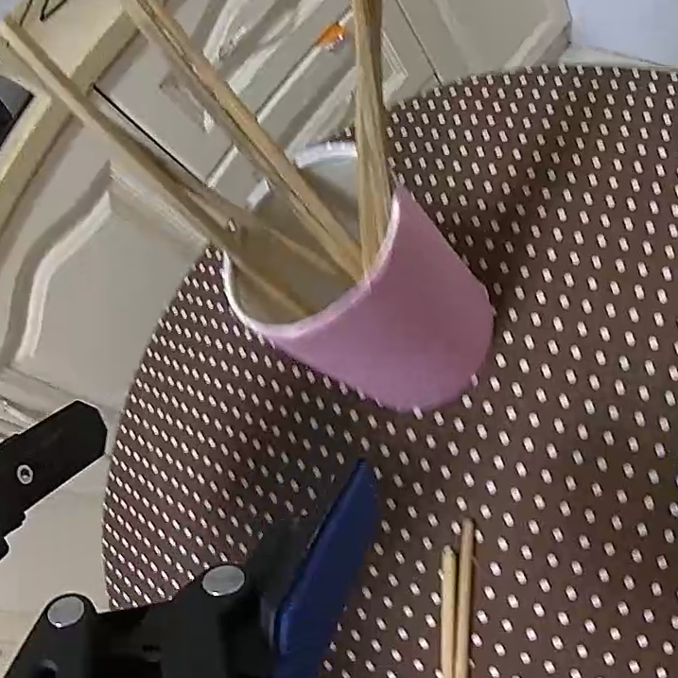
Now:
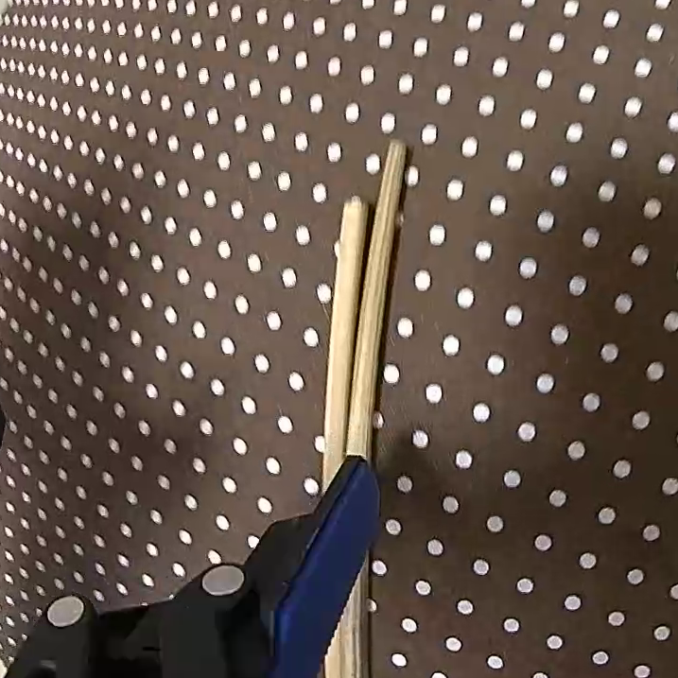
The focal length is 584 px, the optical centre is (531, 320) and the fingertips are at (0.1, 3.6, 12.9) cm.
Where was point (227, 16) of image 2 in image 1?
[347, 415]
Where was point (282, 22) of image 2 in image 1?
[386, 427]
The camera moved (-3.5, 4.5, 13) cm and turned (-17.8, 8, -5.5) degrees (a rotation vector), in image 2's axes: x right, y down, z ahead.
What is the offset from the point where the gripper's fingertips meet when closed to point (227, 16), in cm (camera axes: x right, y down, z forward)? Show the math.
Match in image 1: (347, 415)
Lens distortion: too large to triangulate
Estimated depth ≈ 13.7 cm
Right of the camera ≈ -8.9 cm
Down from the camera ≈ -8.9 cm
From the fingertips = (right, down, depth) - fingertips = (-8.9, -8.9, 13.7) - (0.1, 3.6, 12.9) = (-9.0, -12.5, 0.8) cm
Would the fingertips close on that exact spot? no
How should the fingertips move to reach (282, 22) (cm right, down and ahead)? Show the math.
Match in image 1: (386, 427)
Lens distortion: too large to triangulate
Estimated depth ≈ 13.5 cm
Right of the camera ≈ -6.9 cm
Down from the camera ≈ -8.2 cm
From the fingertips = (right, down, depth) - fingertips = (-6.9, -8.2, 13.5) - (0.1, 3.6, 12.9) = (-7.0, -11.8, 0.6) cm
Would the fingertips close on that exact spot? no
